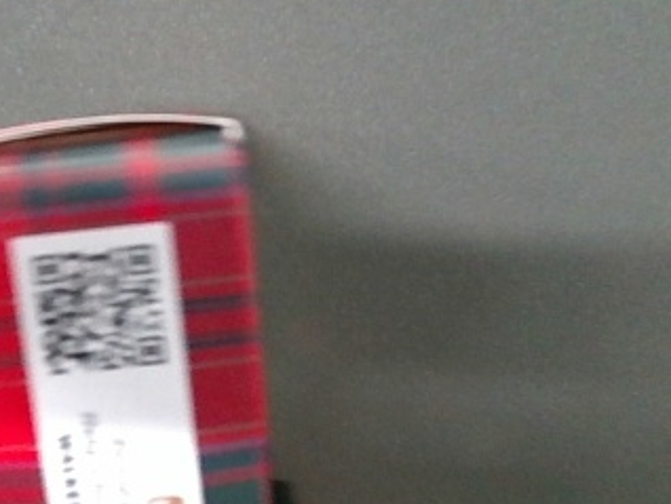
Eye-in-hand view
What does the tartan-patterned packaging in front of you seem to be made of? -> It seems to be made of thin printed cardboard.
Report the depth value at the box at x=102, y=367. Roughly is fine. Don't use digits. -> Ten centimetres.
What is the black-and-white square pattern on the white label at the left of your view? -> A QR code
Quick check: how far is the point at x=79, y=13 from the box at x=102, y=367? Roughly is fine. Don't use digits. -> Eleven centimetres.
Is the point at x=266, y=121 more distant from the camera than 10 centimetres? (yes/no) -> Yes.
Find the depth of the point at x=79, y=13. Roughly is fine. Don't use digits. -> Eighteen centimetres.
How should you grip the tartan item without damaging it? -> Grip it gently by its sides, as squeezing hard could crush it.
